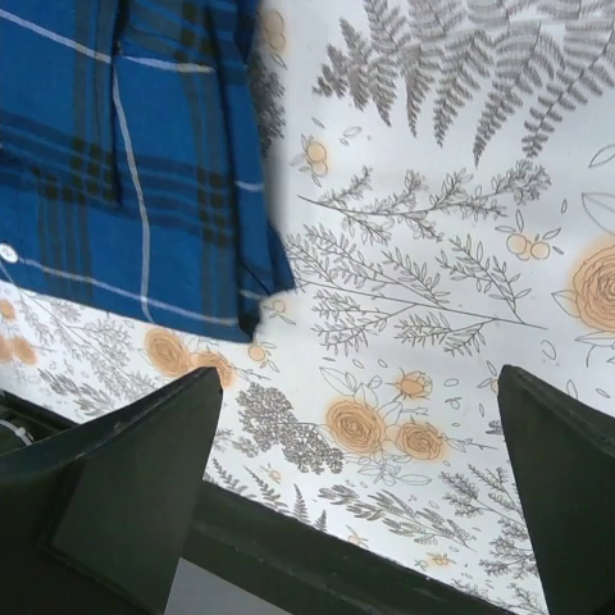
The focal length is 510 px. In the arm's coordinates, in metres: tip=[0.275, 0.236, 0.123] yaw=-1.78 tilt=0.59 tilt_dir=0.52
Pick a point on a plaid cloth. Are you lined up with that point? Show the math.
Plaid cloth: pixel (130, 108)
Where the gripper would land: (457, 261)
Error right in the picture ≈ -0.162 m
Error up in the picture ≈ 0.067 m
Picture right, in the arm's axes = (cos(yaw), sin(yaw)) = (cos(-1.78), sin(-1.78)) = (-0.208, -0.978)
Picture up, in the arm's axes = (-sin(yaw), cos(yaw)) = (0.978, -0.208)
Move = error right × picture right + error up × picture up = -0.162 × (-0.208, -0.978) + 0.067 × (0.978, -0.208) = (0.099, 0.144) m
New position = tip + move = (0.275, 0.236) + (0.099, 0.144) = (0.374, 0.380) m
Length of the move = √(0.099² + 0.144²) = 0.175 m
Lined up (within 0.02 m)? 0.175 ≥ 0.02, so no
